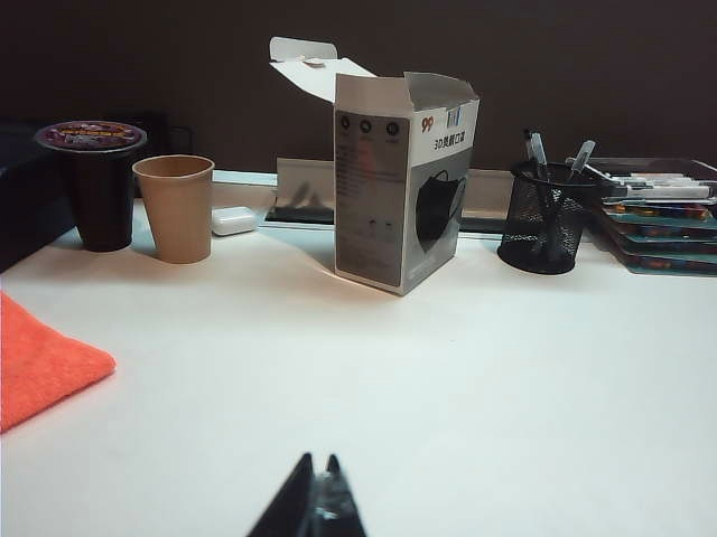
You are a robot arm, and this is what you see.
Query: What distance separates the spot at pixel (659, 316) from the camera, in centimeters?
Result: Roughly 47.4 cm.
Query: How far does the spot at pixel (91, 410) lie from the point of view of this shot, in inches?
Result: It's 13.0 in away.
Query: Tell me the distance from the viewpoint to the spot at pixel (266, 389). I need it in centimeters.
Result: The camera is 35.5 cm from the spot at pixel (266, 389).
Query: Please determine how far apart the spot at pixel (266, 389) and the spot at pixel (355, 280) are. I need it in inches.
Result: approx 6.9 in
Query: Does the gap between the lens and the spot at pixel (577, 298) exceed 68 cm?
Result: no
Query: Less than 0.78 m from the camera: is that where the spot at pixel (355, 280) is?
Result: yes
